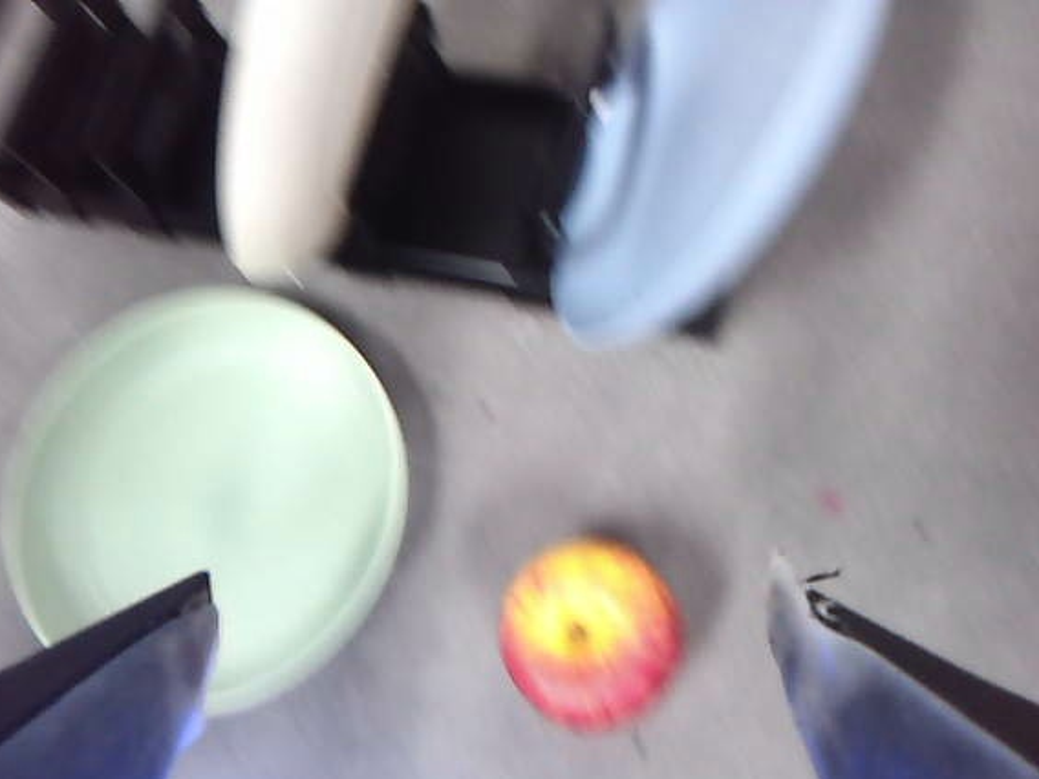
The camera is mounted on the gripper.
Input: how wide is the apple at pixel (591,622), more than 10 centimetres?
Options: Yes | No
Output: No
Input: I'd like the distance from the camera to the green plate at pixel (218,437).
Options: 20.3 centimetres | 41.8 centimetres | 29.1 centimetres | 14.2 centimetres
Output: 41.8 centimetres
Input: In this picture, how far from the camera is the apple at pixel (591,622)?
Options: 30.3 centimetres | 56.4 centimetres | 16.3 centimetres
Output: 30.3 centimetres
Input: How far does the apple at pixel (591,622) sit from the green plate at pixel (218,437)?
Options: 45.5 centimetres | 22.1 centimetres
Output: 22.1 centimetres
